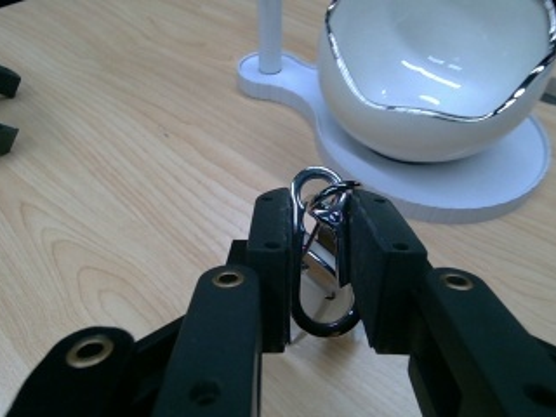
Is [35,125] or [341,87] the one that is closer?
[341,87]

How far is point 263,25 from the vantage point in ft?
0.976

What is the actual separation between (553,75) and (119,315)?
41.6 cm

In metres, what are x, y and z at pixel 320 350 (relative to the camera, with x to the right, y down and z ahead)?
(0.021, 0.071, 0.188)

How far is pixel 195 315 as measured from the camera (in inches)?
2.47

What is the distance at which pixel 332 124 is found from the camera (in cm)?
28.0

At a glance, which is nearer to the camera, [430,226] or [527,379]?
[527,379]

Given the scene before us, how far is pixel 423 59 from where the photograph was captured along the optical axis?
0.899 feet

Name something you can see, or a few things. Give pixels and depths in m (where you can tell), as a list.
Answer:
- small metal carabiner clip (320,252)
- thin white post (271,33): 0.302 m

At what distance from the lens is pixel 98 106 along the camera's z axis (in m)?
0.322

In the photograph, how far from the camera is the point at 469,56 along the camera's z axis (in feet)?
0.841

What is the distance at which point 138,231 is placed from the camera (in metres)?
0.237

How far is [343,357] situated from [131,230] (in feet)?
0.484

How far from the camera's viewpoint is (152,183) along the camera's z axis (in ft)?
0.865

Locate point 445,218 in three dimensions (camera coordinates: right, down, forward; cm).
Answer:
(10.5, 0.6, 23.2)

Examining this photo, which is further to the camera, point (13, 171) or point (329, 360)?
point (13, 171)

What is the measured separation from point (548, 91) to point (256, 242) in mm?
397

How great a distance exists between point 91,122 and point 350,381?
273 mm
